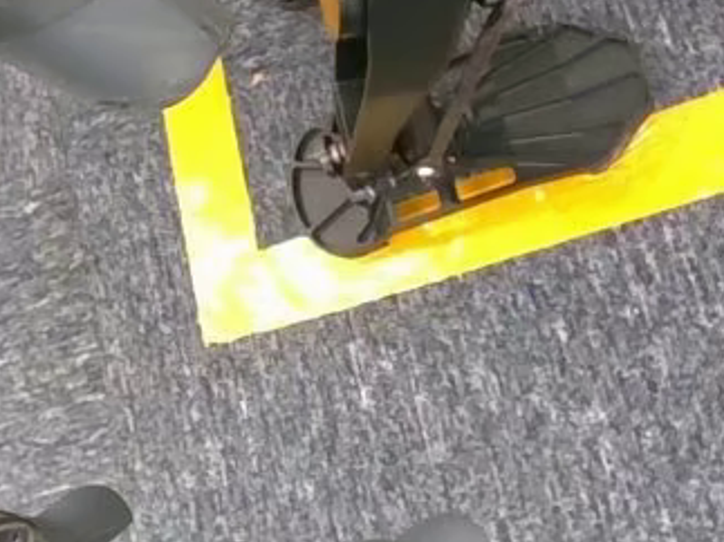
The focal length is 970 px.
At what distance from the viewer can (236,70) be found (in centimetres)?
79.5

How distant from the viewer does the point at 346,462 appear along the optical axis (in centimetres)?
70.5

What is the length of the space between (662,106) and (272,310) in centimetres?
30.8

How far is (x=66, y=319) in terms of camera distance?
83.1cm

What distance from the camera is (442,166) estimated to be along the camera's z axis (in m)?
0.641

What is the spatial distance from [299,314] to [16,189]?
0.329 m

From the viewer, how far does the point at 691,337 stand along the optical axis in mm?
627

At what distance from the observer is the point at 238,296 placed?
0.762 metres

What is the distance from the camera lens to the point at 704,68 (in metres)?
0.646

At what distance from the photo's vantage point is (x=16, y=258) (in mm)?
866

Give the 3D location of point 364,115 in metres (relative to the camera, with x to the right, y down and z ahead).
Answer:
(-0.001, -0.086, 0.545)

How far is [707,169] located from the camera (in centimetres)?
63.7

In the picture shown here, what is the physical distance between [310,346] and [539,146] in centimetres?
21.9

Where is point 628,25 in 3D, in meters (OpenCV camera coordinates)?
(0.171, -0.161, 0.670)

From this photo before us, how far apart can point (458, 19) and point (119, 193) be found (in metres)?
0.454

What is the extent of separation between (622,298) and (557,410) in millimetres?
83

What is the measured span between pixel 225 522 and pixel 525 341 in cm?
27.0

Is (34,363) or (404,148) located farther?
(34,363)

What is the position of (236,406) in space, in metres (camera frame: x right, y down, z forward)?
(-0.100, 0.106, 0.749)
